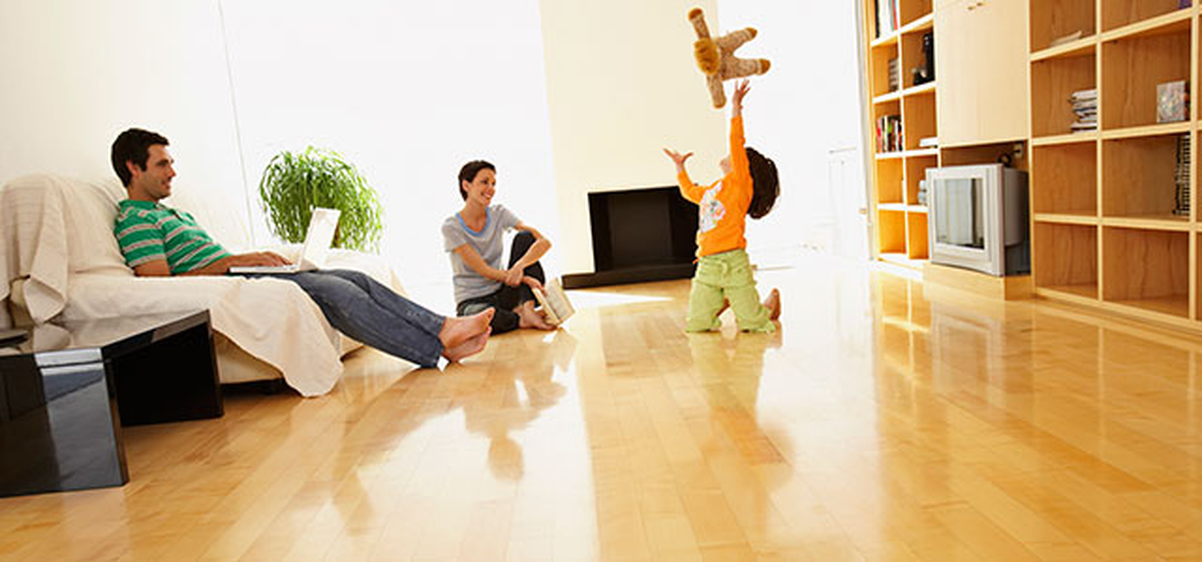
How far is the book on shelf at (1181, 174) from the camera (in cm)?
342.4
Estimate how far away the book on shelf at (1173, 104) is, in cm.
329.5
